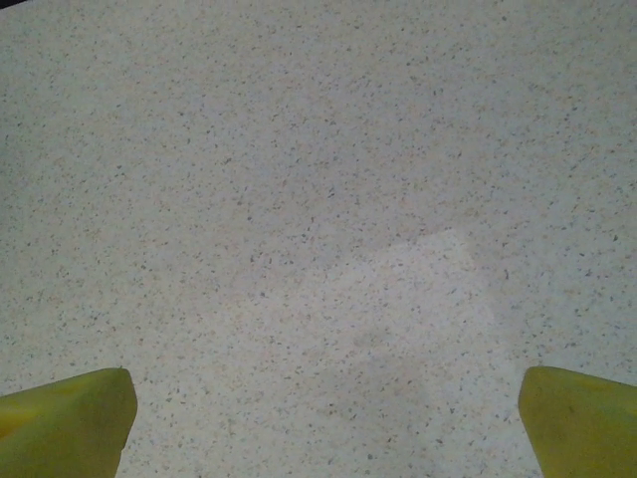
Say the depth of pixel 284,366. A rough figure will do.

30 centimeters

So how far away from us is pixel 121,325 in this picture? A rough figure will do.

33 centimeters

What distance separates pixel 472,192 from the camera? A rough figure will do.

32 centimeters

What distance is pixel 361,322 from the camera at? A rough figure will do.

30 centimeters

Which is the more distant of pixel 244,25 and pixel 312,362?

Pixel 244,25

Please report the distance between the lens and pixel 336,84. A rough figure will do.

36 centimeters

